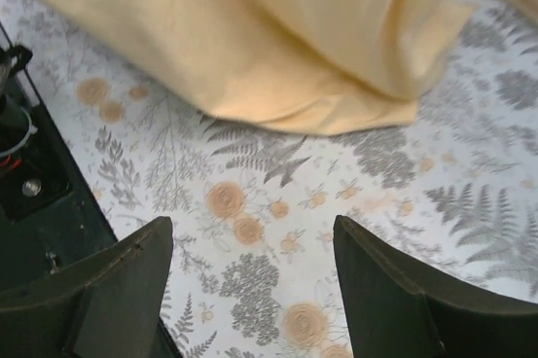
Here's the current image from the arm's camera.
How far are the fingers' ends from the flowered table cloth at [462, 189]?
My estimate: 13.7 inches.
